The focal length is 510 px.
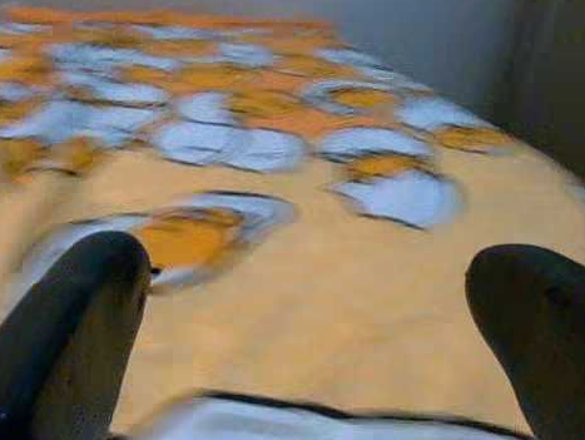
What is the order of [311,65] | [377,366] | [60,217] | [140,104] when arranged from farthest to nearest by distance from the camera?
[311,65] → [140,104] → [60,217] → [377,366]

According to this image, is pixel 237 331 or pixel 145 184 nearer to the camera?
pixel 237 331

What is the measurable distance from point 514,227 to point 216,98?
48.4 cm

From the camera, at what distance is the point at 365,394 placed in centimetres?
31.3

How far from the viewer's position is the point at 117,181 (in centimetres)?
52.4

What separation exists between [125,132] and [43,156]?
110mm

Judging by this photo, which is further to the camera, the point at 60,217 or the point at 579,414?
the point at 60,217

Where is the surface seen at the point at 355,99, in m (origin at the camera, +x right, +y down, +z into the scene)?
(0.093, -0.181, 0.766)

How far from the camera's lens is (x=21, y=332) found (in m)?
0.065

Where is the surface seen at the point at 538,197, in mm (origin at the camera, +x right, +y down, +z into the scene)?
(241, -22, 508)

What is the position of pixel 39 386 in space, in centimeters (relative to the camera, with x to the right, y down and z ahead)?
(-3.0, 2.0, 5.9)

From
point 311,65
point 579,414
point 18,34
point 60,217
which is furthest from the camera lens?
point 18,34

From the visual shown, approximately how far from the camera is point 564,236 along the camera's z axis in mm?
449

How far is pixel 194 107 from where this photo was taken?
737mm

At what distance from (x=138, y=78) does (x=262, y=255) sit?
58.2 centimetres

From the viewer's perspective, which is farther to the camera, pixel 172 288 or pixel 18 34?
pixel 18 34

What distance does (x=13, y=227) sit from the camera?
0.436 m

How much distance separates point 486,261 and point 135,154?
537 mm

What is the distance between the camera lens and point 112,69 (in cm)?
90.3

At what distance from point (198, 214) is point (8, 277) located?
161 mm

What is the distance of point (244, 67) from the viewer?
0.920 m

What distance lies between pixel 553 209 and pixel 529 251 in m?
0.444

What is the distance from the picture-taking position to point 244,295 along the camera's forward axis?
365mm
